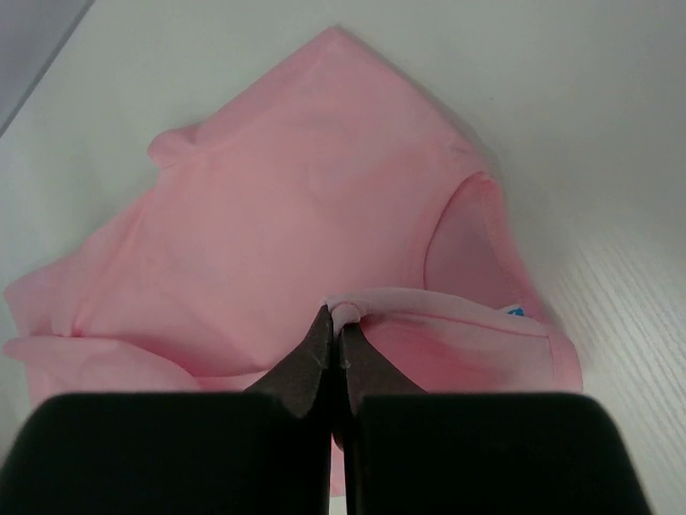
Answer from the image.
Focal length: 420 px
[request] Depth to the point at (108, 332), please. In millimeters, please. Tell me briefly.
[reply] Looks like 423 mm.
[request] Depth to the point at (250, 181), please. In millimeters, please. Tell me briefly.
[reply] Looks like 334 mm.
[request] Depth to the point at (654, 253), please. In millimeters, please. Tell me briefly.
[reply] Looks like 217 mm.
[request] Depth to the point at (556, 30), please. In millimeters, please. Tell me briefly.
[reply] Looks like 233 mm.
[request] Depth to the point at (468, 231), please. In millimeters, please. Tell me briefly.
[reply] Looks like 259 mm.
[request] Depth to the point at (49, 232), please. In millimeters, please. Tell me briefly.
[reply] Looks like 467 mm.
